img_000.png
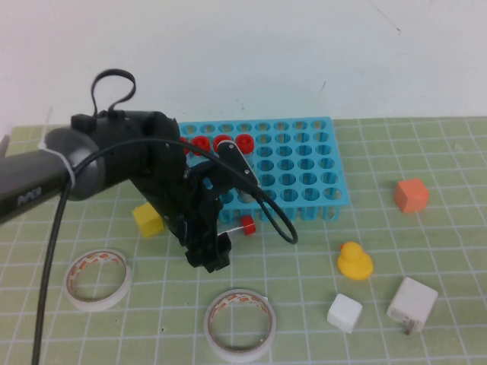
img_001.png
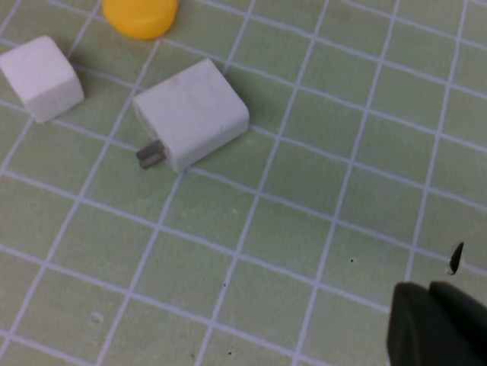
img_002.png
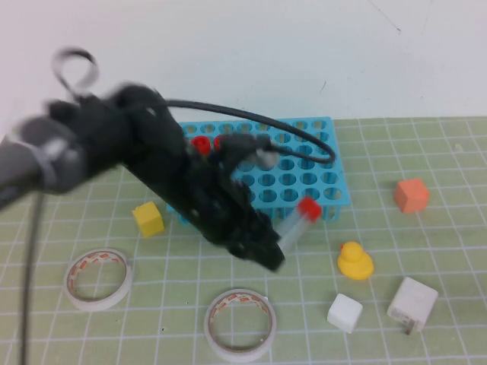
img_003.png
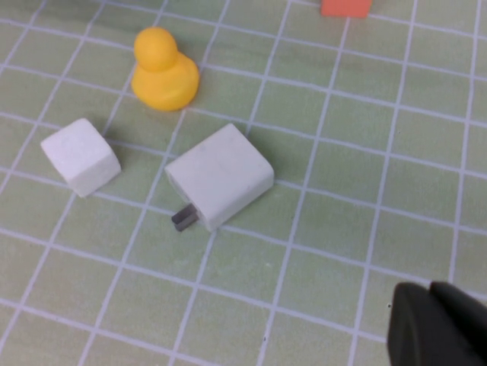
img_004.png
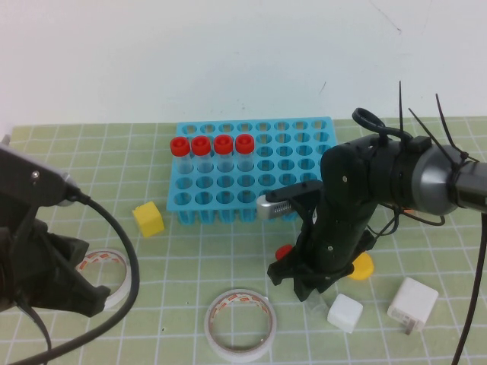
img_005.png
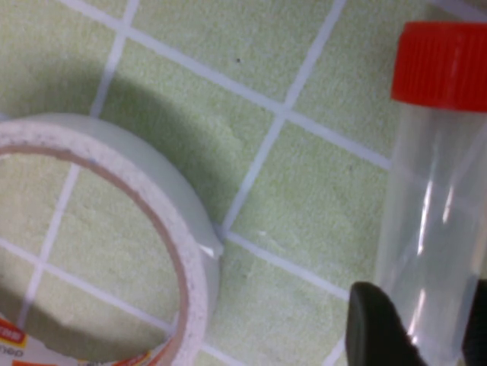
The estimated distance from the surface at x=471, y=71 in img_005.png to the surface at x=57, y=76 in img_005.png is 11.4 cm.
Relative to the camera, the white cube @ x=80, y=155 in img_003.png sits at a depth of 29.4 cm.
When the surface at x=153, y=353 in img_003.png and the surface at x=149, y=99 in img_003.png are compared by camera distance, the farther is the surface at x=149, y=99 in img_003.png.
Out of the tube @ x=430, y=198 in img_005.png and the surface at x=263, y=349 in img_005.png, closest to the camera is the tube @ x=430, y=198 in img_005.png.
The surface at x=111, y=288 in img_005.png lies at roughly 15.9 cm from the camera.
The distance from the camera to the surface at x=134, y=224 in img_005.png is 15.4 cm.
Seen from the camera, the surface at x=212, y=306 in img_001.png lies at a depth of 25.9 cm.
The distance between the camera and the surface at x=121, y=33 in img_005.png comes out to 13.6 cm.
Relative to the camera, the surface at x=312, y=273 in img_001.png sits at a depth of 27.2 cm.
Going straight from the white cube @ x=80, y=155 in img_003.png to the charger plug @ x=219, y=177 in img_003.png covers 9.0 cm.
